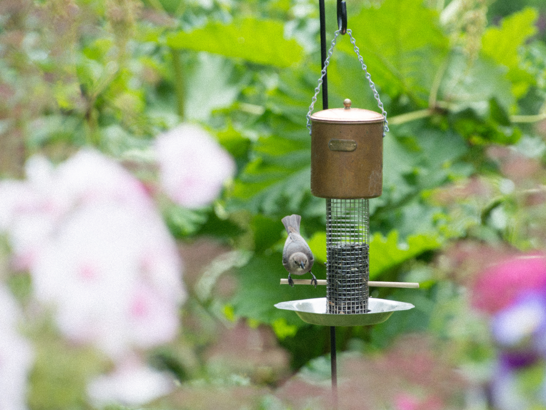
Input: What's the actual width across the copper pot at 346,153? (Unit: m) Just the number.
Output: 0.121
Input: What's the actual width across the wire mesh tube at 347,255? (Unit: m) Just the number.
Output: 0.080
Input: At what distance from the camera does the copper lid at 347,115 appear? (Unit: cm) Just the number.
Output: 163.9
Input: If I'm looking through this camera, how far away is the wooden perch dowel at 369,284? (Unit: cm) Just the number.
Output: 170.3
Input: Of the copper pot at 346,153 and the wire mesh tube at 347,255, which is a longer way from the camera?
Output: wire mesh tube
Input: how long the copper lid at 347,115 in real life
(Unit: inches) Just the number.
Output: 4.9
